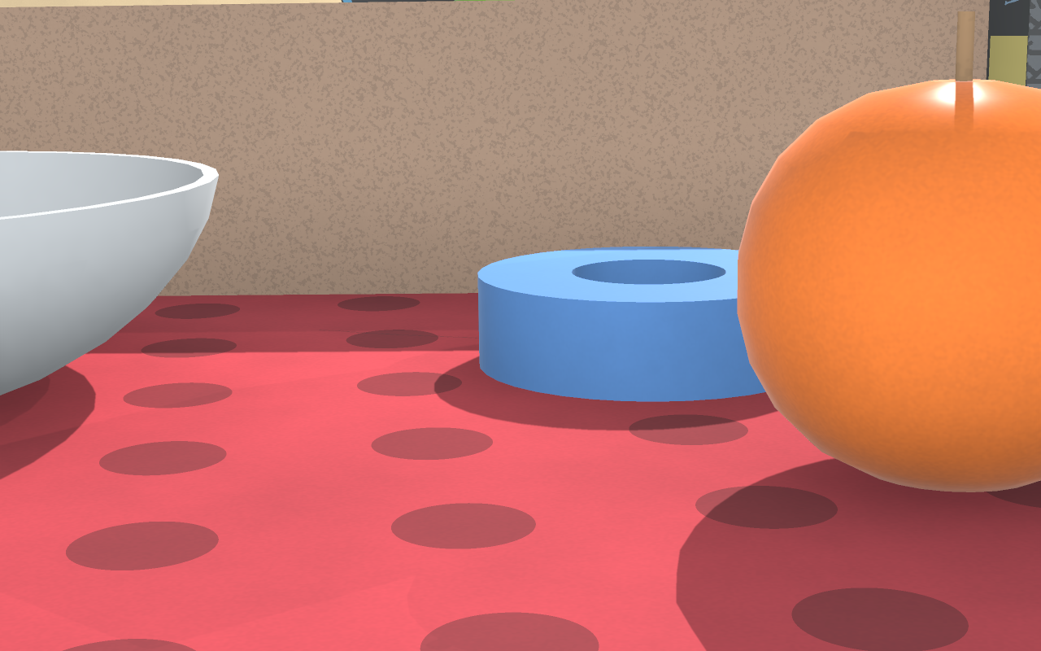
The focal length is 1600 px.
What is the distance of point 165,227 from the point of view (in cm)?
28.8

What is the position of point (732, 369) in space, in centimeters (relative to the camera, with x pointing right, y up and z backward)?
(4.0, -0.8, -30.2)

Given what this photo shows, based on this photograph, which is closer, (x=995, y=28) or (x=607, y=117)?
(x=607, y=117)

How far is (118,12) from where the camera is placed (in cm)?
40.7

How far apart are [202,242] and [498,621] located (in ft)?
0.803

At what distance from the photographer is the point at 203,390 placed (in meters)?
0.315

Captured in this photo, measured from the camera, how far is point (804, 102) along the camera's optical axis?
40.7 centimetres

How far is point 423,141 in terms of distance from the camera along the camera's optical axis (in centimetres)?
41.1

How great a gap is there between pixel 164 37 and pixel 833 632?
276mm

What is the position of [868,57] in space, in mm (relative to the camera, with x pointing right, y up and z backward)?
(88, 68, -404)

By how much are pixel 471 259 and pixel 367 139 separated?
4.1 cm

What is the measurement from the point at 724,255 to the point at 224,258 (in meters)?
0.140

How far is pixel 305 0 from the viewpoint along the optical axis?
102.2cm

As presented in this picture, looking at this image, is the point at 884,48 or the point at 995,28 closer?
the point at 884,48

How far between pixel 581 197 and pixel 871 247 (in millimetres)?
200

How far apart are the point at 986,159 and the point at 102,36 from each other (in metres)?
0.262

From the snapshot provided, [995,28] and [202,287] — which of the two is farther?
[995,28]

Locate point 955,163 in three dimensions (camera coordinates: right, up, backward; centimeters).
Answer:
(5.9, 2.2, -21.6)

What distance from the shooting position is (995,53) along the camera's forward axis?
0.508 metres

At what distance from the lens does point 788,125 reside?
0.408 m

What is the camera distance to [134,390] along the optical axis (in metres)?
0.316
